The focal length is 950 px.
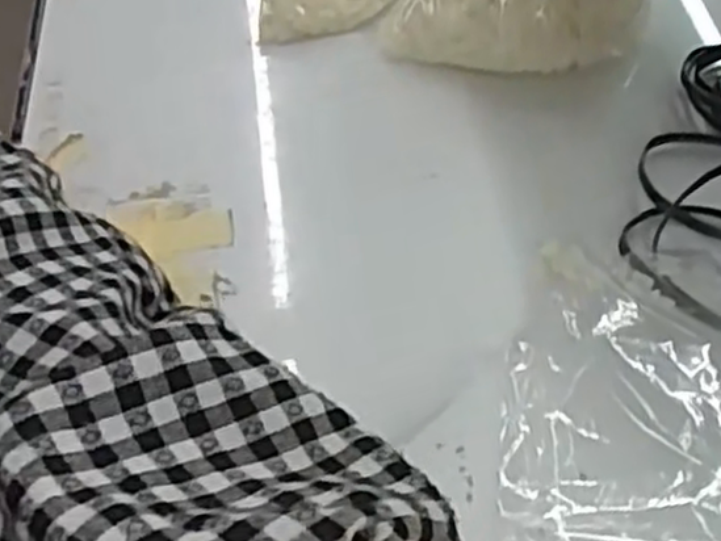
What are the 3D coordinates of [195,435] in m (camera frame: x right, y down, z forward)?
(-0.033, 0.033, 0.196)

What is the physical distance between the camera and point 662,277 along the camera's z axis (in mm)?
308

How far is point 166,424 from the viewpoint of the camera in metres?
0.20

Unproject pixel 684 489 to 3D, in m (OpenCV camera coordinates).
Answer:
(0.083, 0.056, 0.239)

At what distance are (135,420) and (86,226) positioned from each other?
9.6 centimetres

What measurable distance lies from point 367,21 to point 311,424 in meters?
0.23

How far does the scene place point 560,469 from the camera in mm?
252

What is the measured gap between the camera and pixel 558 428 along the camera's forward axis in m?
0.26

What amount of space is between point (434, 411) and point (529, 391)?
1.28 inches

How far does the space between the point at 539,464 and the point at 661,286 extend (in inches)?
3.41

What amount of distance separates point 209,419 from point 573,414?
108 mm

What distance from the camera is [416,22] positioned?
0.37 m

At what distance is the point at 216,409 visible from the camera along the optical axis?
20.0cm

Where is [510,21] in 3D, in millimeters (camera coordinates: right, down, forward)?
(57, -94, 354)

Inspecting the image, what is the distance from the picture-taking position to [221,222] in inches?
13.02

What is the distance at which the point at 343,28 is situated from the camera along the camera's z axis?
39.4 centimetres

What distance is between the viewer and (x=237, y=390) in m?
0.20
